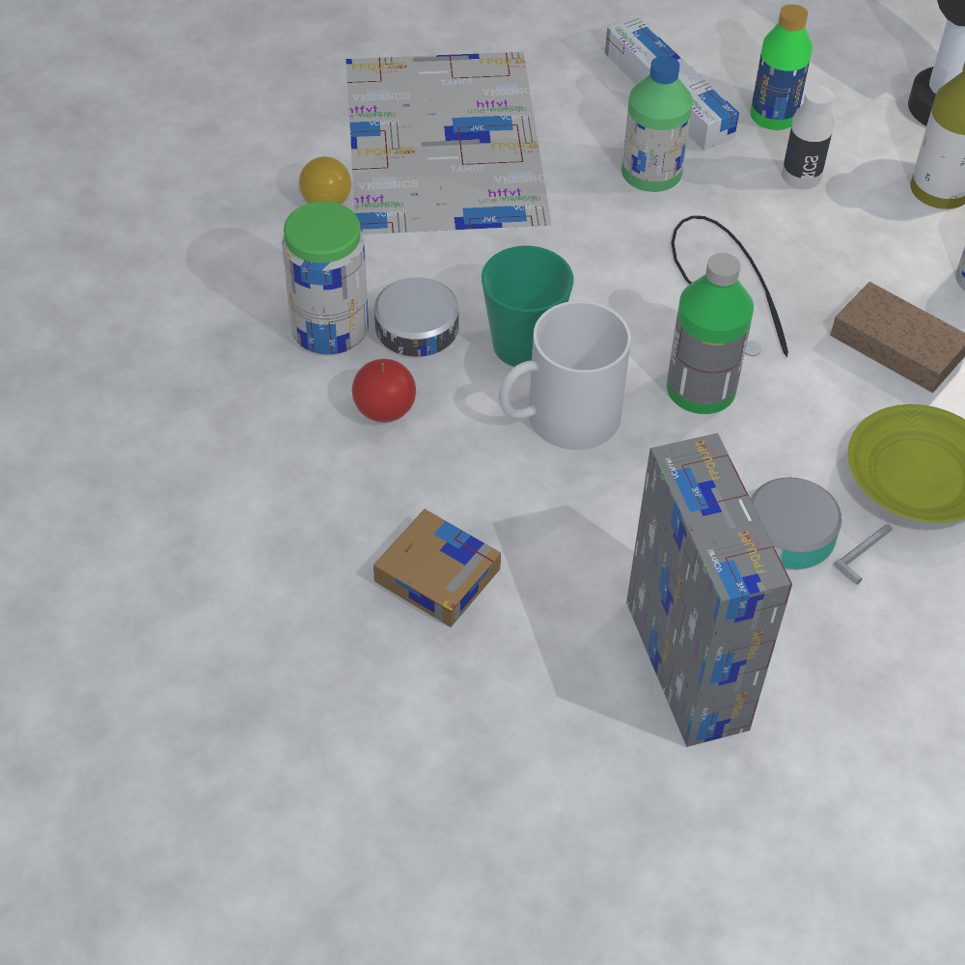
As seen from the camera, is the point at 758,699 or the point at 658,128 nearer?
the point at 758,699

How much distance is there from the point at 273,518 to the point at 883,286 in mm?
688

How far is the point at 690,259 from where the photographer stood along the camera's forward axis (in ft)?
5.77

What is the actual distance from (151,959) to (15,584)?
1.261 ft

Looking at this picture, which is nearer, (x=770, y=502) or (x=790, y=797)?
(x=790, y=797)

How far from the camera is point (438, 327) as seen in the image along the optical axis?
1644 mm

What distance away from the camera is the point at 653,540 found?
136.0cm

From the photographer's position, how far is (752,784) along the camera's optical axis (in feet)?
4.53

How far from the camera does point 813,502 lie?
1.52 meters

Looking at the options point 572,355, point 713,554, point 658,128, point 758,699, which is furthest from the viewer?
point 658,128

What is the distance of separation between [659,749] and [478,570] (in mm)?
225

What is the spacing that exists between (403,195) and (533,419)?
0.35 meters

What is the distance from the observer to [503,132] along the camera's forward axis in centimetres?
187.8

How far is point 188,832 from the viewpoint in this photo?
134.4cm

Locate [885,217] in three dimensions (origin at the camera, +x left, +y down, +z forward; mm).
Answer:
(-437, -288, 1803)

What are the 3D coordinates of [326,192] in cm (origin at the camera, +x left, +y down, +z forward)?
(16.5, -30.6, 175.5)

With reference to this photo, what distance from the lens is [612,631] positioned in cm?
147.0
